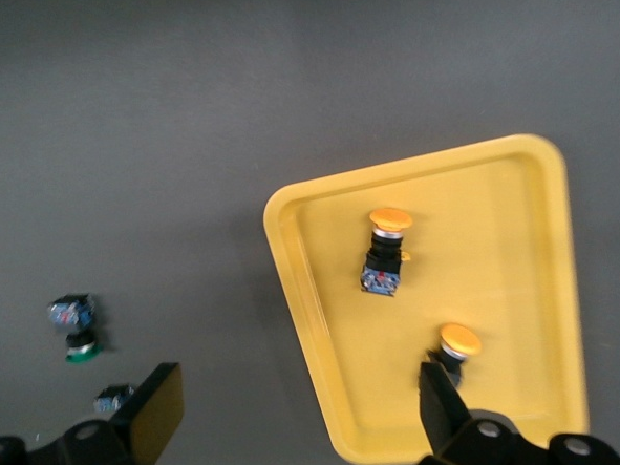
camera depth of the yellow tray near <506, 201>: 36.9 centimeters.
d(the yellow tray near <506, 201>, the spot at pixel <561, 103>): 9.3 centimeters.
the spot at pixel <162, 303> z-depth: 48.3 centimeters.
